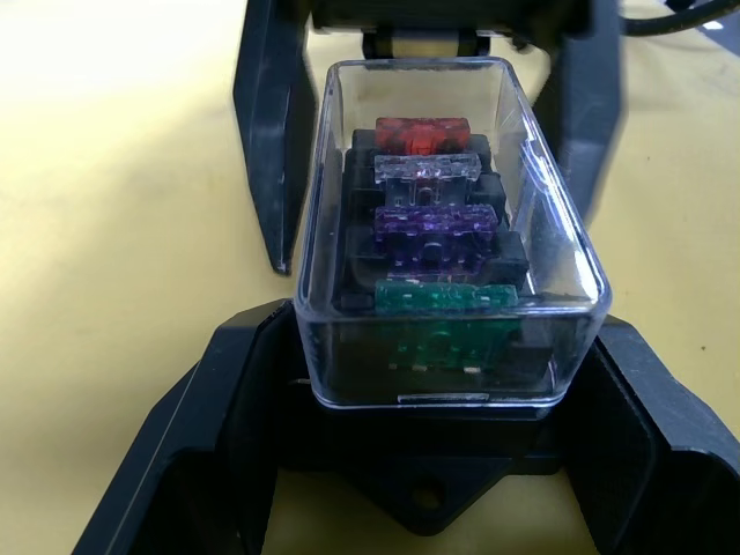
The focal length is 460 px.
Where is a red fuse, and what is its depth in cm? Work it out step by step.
Pixel: (399, 135)
Endpoints: (376, 136), (468, 136)
Size in pixels = 468 - 376 = 92 px
Physical size ≈ 1.9 cm
Distance from the camera = focal length * physical size / size in pixels = 460 * 1.9 / 92 = 9.5 cm
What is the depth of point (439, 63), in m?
0.10
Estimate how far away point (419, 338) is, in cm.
6.0
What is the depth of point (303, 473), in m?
0.08
